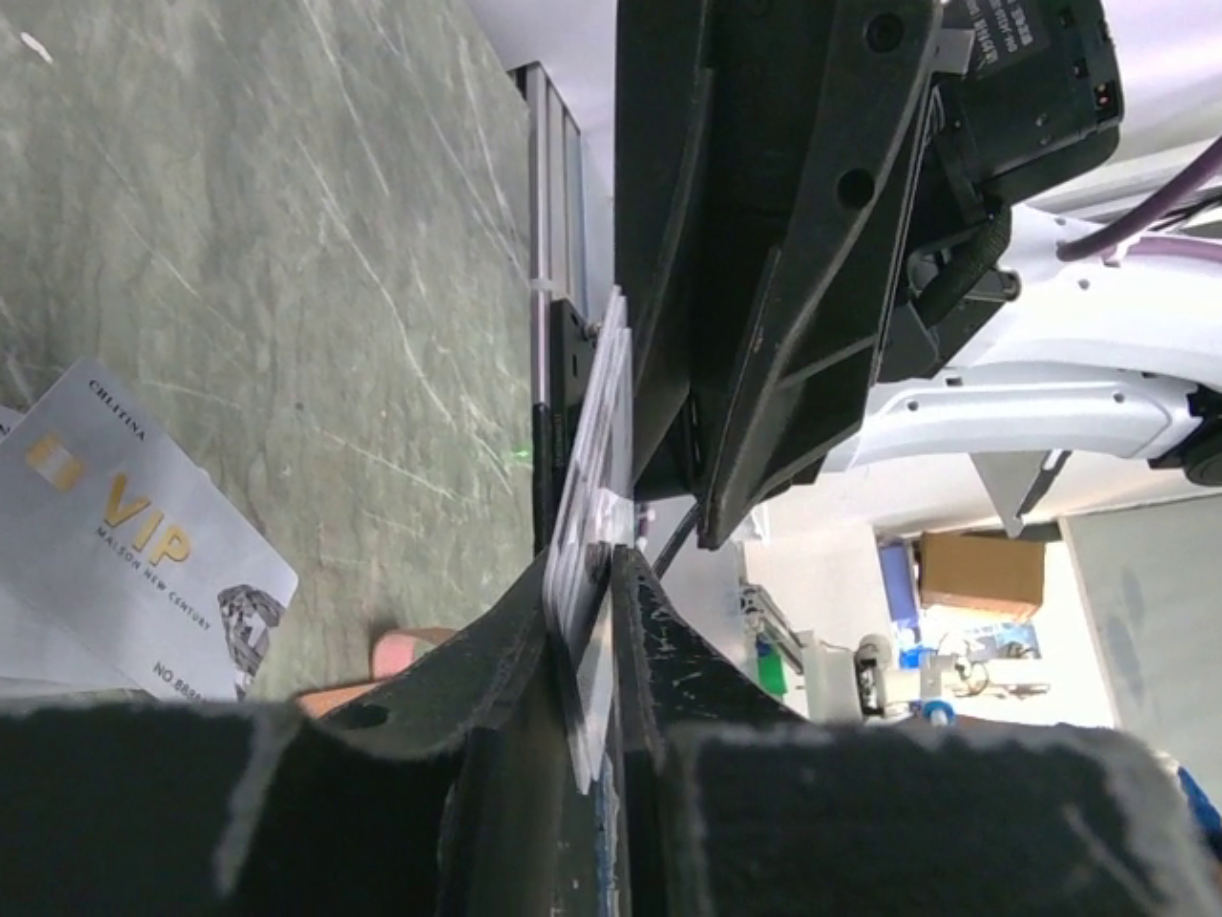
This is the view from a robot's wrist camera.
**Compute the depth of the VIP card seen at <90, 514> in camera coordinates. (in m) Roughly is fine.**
The VIP card seen at <90, 514> appears at a camera distance of 0.18m.

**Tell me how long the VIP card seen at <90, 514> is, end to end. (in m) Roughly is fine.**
At its longest, the VIP card seen at <90, 514> measures roughly 0.08m.

